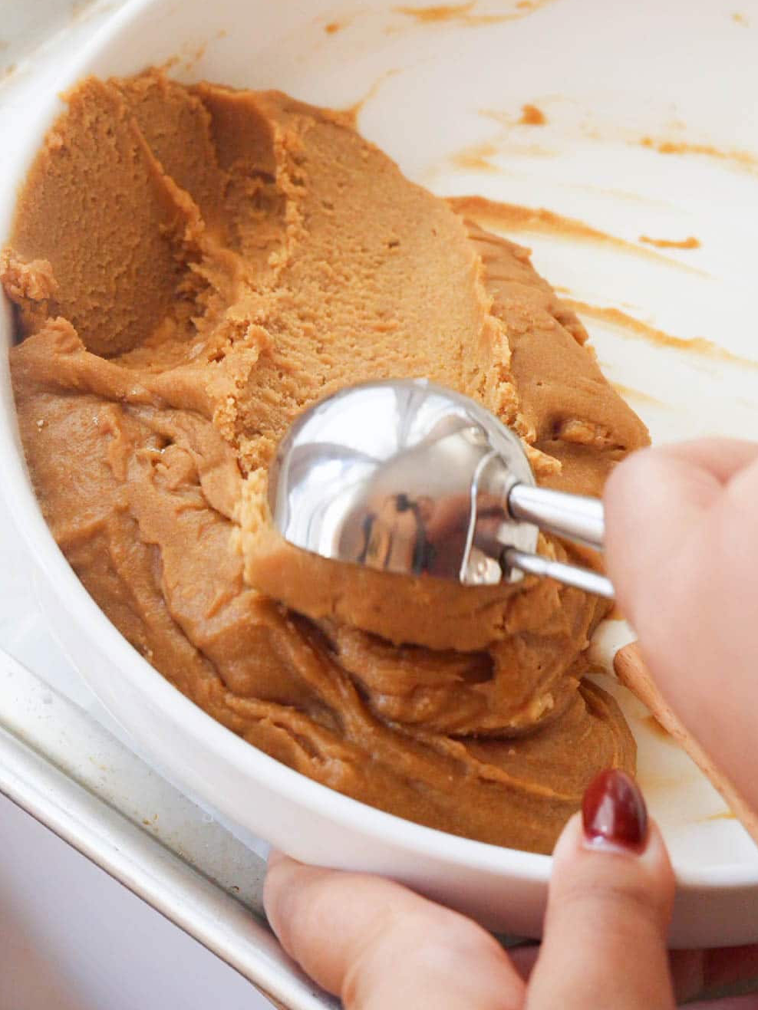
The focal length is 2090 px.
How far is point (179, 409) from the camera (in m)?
0.40
